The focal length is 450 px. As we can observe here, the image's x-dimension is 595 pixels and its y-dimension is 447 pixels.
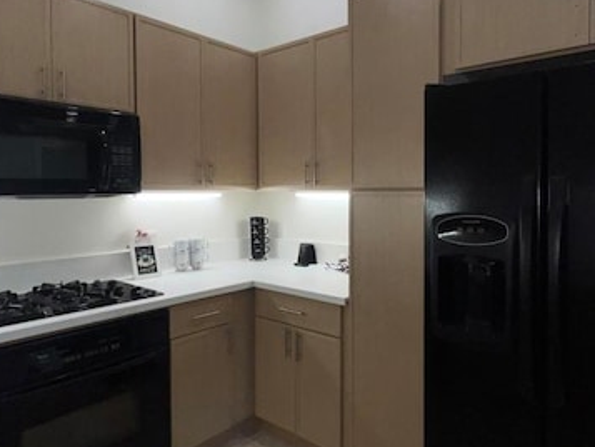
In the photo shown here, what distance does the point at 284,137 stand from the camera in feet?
9.05

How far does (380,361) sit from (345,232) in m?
1.00

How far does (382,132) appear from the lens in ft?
6.41

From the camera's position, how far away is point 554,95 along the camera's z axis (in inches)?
49.2

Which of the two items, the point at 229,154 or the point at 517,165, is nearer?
the point at 517,165

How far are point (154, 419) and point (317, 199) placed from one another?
5.18 ft

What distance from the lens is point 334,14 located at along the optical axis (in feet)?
9.45

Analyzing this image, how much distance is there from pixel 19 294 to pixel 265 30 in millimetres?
2360

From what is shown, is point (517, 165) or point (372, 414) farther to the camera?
point (372, 414)

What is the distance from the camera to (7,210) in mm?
2238

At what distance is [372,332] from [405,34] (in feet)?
4.34

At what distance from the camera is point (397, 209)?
1.92 meters

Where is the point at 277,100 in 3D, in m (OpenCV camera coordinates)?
(-0.11, -0.77, 2.78)

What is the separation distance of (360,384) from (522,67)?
5.02 feet

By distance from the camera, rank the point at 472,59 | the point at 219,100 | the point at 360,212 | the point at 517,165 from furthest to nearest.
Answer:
the point at 219,100 > the point at 360,212 > the point at 472,59 > the point at 517,165

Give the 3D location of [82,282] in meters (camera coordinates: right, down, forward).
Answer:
(-1.10, 0.30, 2.39)

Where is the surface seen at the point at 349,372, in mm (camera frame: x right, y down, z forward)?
(259, 717, 2177)

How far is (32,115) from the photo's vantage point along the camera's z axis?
6.34 feet

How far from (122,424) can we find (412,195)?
5.32 ft

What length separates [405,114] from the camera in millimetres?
1869

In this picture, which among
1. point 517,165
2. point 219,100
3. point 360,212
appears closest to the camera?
point 517,165

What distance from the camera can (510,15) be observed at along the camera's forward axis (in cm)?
155

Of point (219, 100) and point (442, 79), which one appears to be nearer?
point (442, 79)
